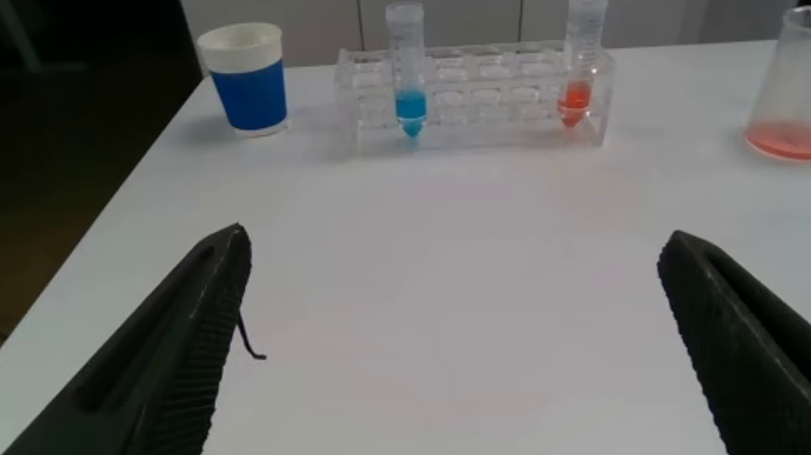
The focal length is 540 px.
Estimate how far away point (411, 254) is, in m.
0.388
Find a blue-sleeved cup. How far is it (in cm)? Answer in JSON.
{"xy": [237, 47], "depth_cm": 52.3}
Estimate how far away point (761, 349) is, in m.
0.083
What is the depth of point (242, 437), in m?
0.284
